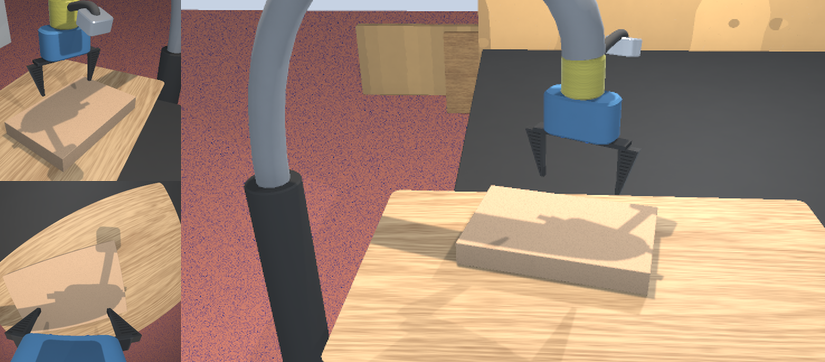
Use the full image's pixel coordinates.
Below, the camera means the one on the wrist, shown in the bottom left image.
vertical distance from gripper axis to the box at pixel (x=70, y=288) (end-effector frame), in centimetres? Up 1.2 centimeters
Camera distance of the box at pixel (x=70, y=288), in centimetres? 22.8 centimeters
